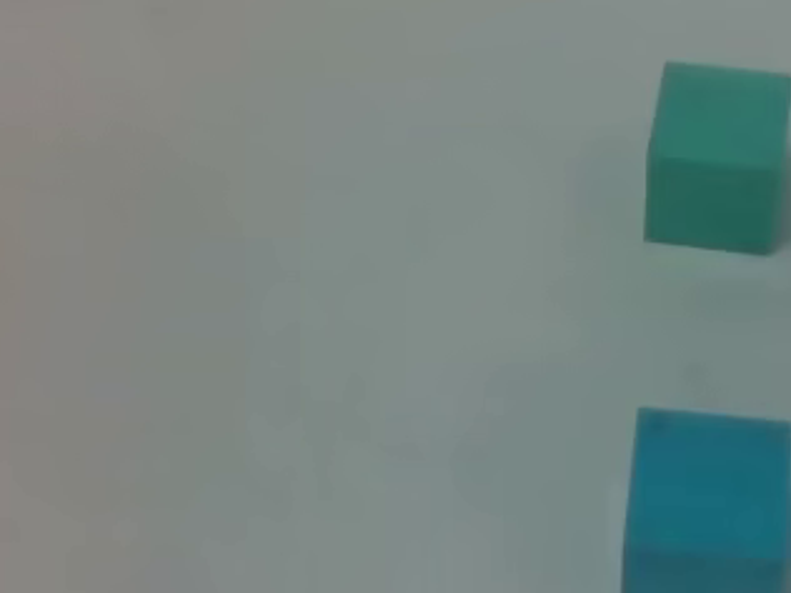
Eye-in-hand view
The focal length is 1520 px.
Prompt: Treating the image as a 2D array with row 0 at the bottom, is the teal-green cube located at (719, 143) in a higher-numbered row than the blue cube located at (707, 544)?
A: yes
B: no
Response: A

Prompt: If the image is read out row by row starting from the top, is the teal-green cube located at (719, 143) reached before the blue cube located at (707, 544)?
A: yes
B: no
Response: A

